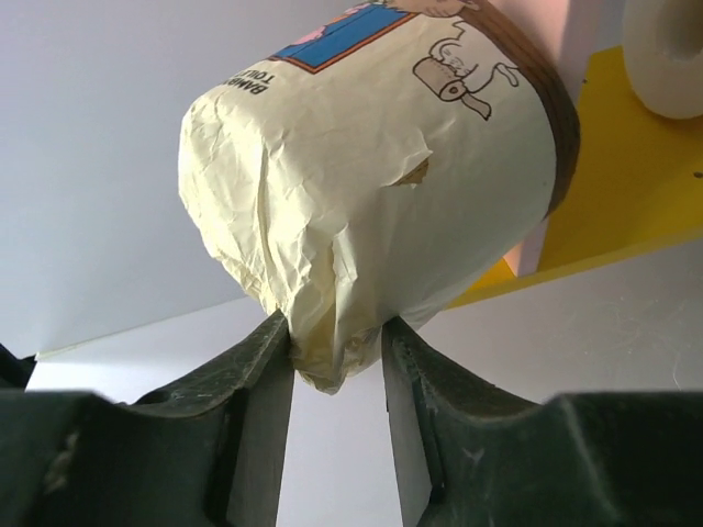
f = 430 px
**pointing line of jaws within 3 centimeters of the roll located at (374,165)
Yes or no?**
No.

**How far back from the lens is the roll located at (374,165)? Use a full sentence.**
Relative to the camera, the roll located at (374,165) sits at a depth of 11.2 centimeters.

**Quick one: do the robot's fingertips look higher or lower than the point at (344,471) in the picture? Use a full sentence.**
The robot's fingertips are higher in the picture.

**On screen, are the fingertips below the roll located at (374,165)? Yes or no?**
Yes.

